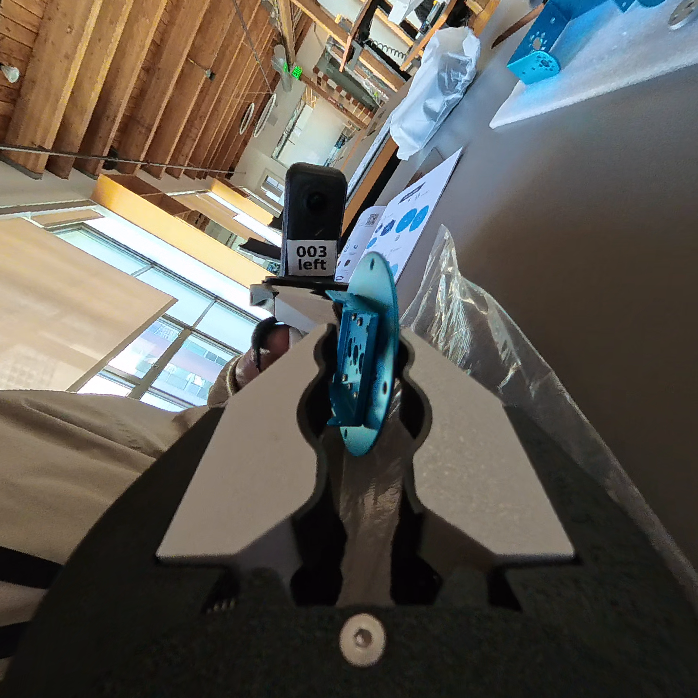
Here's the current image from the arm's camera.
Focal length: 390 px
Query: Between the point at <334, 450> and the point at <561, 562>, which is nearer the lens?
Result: The point at <561, 562>.
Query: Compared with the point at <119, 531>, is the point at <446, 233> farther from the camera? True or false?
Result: True.
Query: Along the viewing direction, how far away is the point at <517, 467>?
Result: About 75 mm.
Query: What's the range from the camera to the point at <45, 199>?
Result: About 3915 mm.
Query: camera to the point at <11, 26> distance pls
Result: About 3437 mm.
